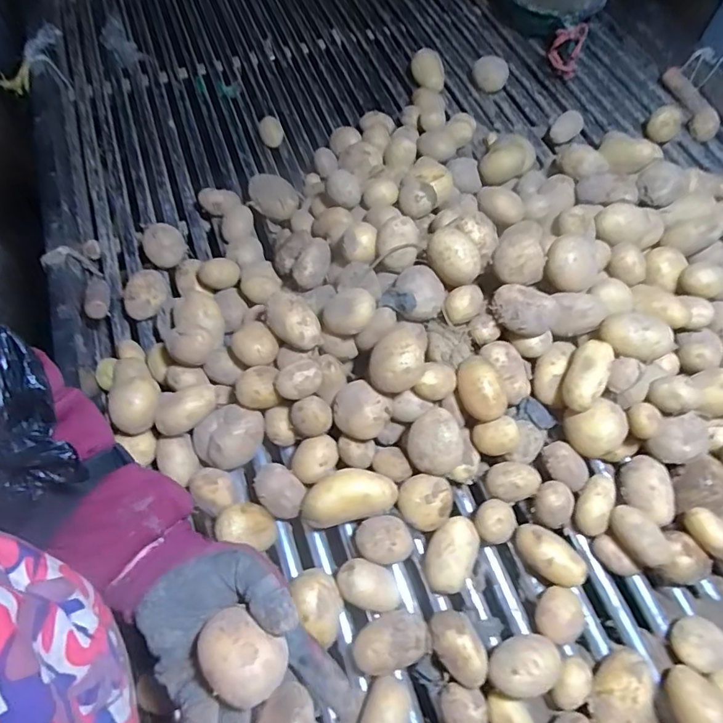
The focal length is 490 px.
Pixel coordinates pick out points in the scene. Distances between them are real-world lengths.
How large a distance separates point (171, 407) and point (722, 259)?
63.6 cm

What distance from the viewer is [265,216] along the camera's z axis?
66.1cm

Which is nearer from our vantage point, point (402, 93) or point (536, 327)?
point (536, 327)

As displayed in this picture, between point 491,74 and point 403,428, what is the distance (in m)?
0.623

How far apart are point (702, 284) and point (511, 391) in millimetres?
251

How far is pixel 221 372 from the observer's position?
52.3 centimetres

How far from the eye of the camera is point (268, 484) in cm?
47.8

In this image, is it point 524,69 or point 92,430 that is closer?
point 92,430

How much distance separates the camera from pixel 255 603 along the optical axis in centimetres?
32.3

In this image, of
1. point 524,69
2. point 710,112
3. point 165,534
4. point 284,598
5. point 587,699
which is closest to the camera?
point 284,598

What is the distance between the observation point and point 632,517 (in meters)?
0.453

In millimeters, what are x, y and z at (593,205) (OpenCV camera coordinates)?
(275, -185, 586)

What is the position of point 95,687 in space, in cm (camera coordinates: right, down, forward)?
(-13.2, 16.2, 24.5)

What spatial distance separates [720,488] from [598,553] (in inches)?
4.96

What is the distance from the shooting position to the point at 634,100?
2.631 ft

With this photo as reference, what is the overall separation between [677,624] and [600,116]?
0.718 m

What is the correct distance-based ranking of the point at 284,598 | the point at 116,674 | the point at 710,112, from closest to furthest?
1. the point at 116,674
2. the point at 284,598
3. the point at 710,112

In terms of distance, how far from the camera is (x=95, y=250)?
665 millimetres

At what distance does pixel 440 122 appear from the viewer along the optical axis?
722 mm

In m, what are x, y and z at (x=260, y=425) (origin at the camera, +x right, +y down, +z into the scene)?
(-0.103, 0.065, 0.501)

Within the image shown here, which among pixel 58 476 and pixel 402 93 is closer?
pixel 58 476

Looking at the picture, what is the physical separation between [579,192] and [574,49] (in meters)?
0.340

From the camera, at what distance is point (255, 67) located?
0.895 metres
